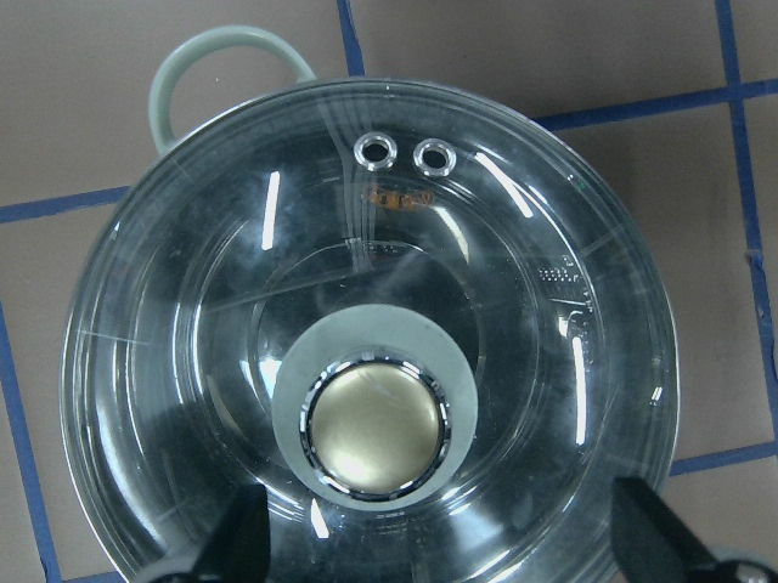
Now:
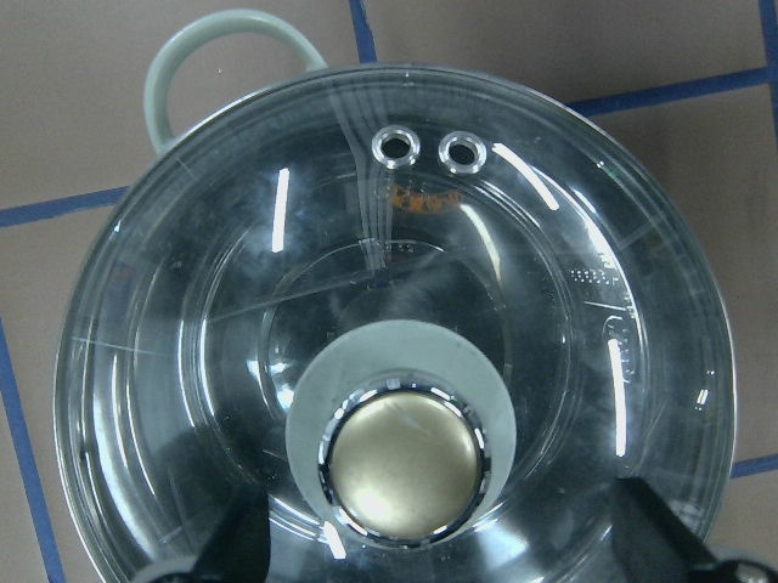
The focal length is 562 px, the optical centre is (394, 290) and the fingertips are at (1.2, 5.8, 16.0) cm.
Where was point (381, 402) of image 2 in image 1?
[356, 371]
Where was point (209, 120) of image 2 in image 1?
[207, 125]
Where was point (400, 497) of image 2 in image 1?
[371, 455]
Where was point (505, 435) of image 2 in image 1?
[467, 408]
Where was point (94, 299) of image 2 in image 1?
[96, 292]
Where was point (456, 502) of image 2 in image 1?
[419, 460]
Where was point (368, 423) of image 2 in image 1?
[344, 390]
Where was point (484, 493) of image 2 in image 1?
[444, 457]
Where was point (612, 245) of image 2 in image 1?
[572, 246]
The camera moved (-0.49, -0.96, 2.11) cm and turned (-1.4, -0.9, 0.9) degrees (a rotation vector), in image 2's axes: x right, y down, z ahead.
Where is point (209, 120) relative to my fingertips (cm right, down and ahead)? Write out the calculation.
In image 1: (207, 125)
Lens distortion: small
With the camera's turn undone = (207, 125) rotated by (1.4, 0.9, -0.9) degrees = (213, 114)
Parallax in y = 114 - 120 = -6 px, too small to triangulate
Estimated depth ≈ 18.4 cm
Right of the camera = (x - centre x) × depth / focal length = (209 - 394) × 18.4 / 562 = -6.1 cm
Down from the camera = (y - centre y) × depth / focal length = (120 - 290) × 18.4 / 562 = -5.6 cm
From the fingertips = (right, down, depth) - fingertips = (-6.1, -5.6, 18.4) - (1.2, 5.8, 16.0) = (-7.3, -11.4, 2.4) cm
Between the fingers? no
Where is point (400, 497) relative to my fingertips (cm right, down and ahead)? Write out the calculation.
In image 1: (371, 455)
Lens distortion: small
With the camera's turn undone = (371, 455) rotated by (1.4, 0.9, -0.9) degrees = (382, 440)
Parallax in y = 440 - 497 = -57 px
Pixels from centre = 440 - 290 = 150 px
Depth = (focal length × move down - pixels from centre × move ahead) / parallax = (562 × (-0.96) - 150 × 2.11) / (-57) = (-539.52 - 316.5) / (-57) = -856.02 / (-57) = 15.0 cm
Right of the camera = (x - centre x) × depth / focal length = (400 - 394) × 15.0 / 562 = 0.2 cm
Down from the camera = (y - centre y) × depth / focal length = (497 - 290) × 15.0 / 562 = 5.5 cm
From the fingertips = (right, down, depth) - fingertips = (0.2, 5.5, 15.0) - (1.2, 5.8, 16.0) = (-1.0, -0.3, -1.0) cm
Between the fingers? yes
